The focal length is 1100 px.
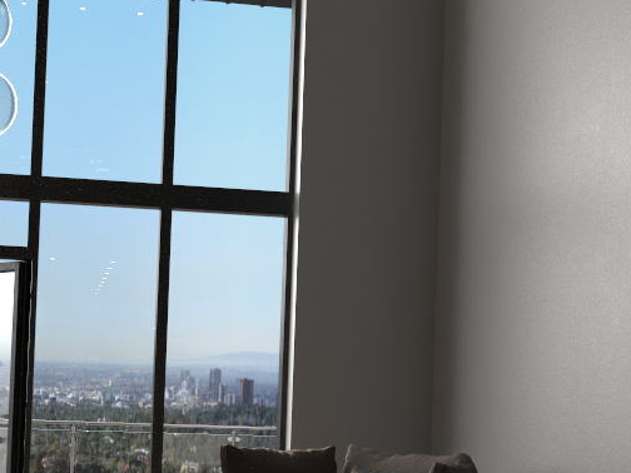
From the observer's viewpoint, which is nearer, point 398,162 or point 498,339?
point 498,339

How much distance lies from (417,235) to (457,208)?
1.34ft

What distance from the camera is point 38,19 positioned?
23.6 ft

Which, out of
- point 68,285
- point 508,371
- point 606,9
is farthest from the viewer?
point 68,285

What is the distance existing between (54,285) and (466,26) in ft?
10.3

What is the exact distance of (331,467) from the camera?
611 cm

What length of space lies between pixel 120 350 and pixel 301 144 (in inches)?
71.3

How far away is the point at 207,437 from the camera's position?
7216 mm

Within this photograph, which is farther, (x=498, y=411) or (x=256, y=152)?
(x=256, y=152)

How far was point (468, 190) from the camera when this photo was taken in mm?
6990

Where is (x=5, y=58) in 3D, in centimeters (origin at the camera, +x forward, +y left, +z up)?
(722, 204, 117)

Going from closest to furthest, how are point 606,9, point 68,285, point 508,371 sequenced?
point 606,9 < point 508,371 < point 68,285

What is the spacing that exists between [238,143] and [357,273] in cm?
120

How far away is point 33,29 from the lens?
7.28 metres

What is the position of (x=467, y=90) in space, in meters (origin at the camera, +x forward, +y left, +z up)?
(7.15, -0.95, 0.91)

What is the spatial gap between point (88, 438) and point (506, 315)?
2.81 m

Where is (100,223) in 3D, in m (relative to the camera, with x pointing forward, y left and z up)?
(7.23, 1.42, 0.09)

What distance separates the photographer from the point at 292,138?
750 centimetres

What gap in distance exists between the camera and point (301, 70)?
7.49 m

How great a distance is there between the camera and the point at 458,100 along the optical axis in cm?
729

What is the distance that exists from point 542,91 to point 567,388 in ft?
5.31

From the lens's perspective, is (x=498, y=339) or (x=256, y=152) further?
(x=256, y=152)

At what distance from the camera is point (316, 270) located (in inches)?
286
